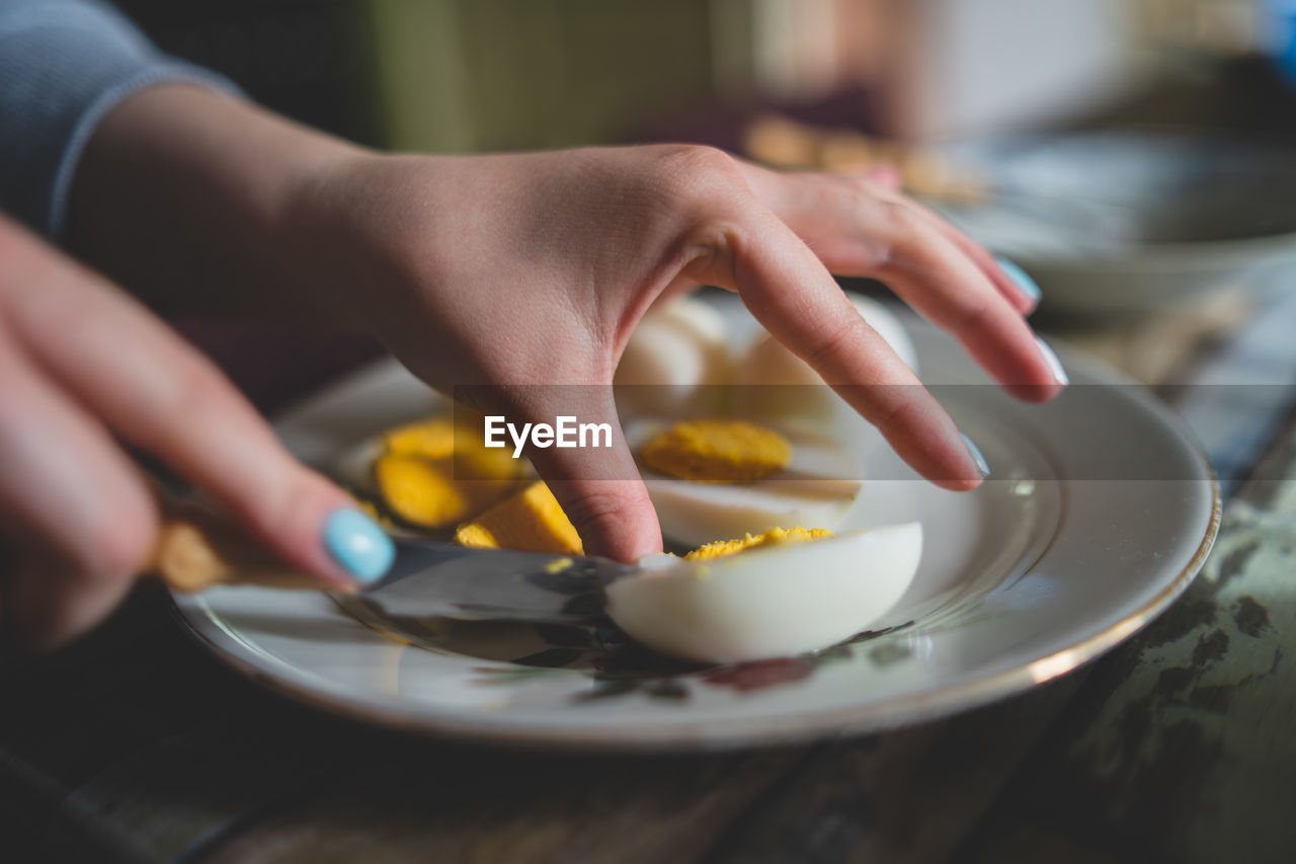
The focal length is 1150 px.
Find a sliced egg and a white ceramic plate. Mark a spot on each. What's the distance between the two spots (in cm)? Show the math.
Sliced egg: at (767, 597), depth ≈ 20.6 cm
White ceramic plate: at (962, 641), depth ≈ 20.2 cm
Difference across the image ≈ 3.5 cm
Depth difference = 20.6 - 20.2 = 0.4 cm
Distance = √(difference across the image² + depth difference²) = √(3.5² + 0.4²) = 3.5 cm
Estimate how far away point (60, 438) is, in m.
0.17
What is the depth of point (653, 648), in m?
0.22
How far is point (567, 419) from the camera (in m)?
0.24
